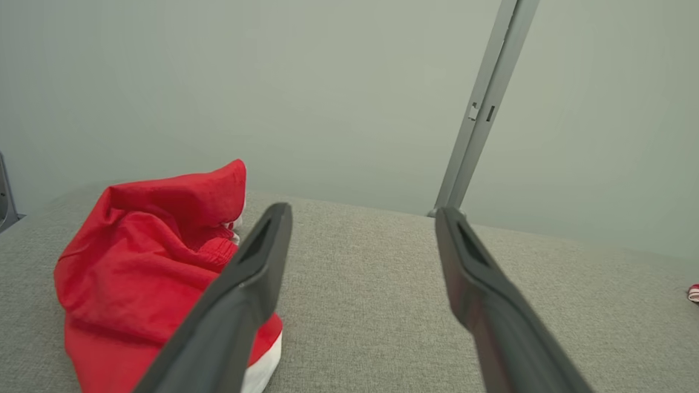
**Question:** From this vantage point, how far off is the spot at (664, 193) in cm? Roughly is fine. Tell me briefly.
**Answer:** Maybe 78 cm.

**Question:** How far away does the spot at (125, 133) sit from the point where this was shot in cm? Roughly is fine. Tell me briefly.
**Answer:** Around 63 cm.

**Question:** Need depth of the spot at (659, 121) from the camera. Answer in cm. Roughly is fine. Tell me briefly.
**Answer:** About 71 cm.

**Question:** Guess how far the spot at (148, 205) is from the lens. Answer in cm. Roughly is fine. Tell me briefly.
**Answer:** Approximately 26 cm.

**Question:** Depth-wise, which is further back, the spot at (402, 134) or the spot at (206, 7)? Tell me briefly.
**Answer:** The spot at (402, 134).

